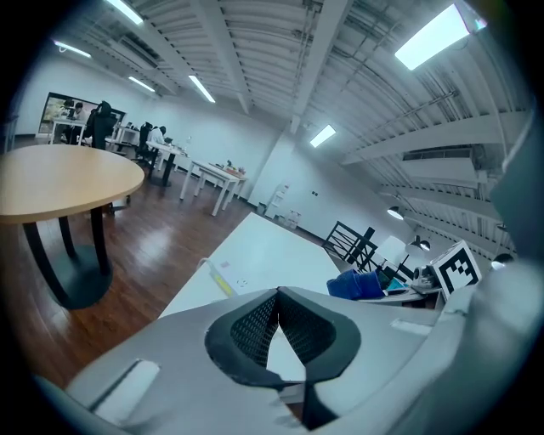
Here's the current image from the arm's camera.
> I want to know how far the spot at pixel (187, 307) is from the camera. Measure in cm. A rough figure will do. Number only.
16
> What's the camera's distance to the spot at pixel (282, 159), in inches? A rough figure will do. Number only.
133
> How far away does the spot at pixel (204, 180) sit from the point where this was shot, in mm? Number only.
3042
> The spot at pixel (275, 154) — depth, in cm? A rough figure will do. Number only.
333
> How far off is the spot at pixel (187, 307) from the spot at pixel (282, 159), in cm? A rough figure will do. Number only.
371
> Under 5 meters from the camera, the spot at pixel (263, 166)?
Yes.
